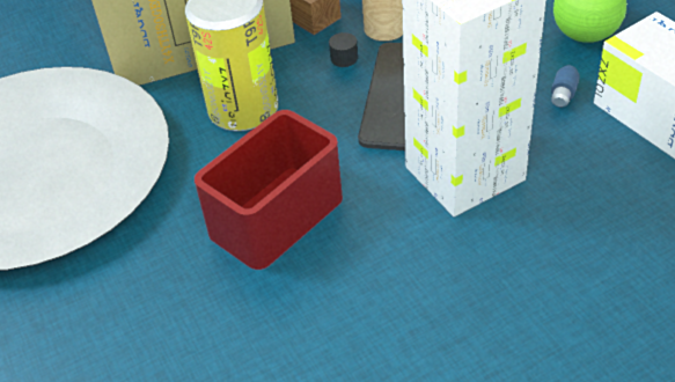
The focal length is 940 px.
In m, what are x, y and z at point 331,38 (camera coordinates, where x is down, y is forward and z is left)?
(-0.147, 0.909, 0.006)

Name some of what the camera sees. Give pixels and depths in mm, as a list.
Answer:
- cylinder (382, 1): 899 mm
- cube (314, 4): 926 mm
- can (233, 54): 791 mm
- plate (26, 168): 839 mm

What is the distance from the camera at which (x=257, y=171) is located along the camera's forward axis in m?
0.78

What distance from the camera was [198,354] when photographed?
694 mm

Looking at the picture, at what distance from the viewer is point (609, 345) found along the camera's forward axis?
0.68m

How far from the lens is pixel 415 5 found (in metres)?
0.67

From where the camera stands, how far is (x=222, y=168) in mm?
746

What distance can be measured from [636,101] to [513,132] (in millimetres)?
134

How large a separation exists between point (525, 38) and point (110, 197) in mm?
369

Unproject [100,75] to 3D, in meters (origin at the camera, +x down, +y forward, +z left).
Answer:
(-0.110, 0.897, 0.228)

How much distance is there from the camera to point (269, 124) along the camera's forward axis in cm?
76.6

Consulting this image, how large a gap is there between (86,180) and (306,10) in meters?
0.28

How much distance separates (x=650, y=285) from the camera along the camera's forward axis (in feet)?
2.33

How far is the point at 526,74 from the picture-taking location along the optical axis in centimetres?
70.2

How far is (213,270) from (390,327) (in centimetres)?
15.2
